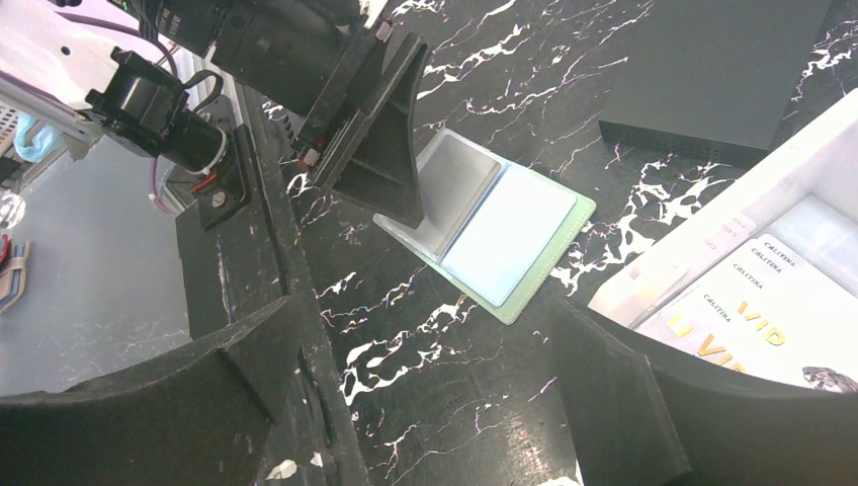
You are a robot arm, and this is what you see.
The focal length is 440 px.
Which image direction, left or right, takes a centred tool away from the white box at column 697, row 243? Answer in JSON. -> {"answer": "left"}
Suppose you stand behind the camera facing the same way. Which shoulder, right or left, is the tan card printed VIP closer to? Answer in JSON. -> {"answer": "right"}
In the camera image, if the gripper moves a little to the left, is it moving away from or toward the pale blue card at column 824, row 231? Answer in JSON. -> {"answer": "away from"}
Would shifting the gripper to the right, as the camera sees it, shrink its sideways misalignment with the tan card printed VIP? Answer in JSON. -> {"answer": "yes"}
Turning the picture 90 degrees clockwise into portrait, which half would hold the pale blue card at column 824, row 231, the top or bottom? Answer in JSON. -> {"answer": "bottom"}
Which edge of the photo, left or right, is the white box at column 697, row 243 farther from? Answer in JSON. -> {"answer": "left"}
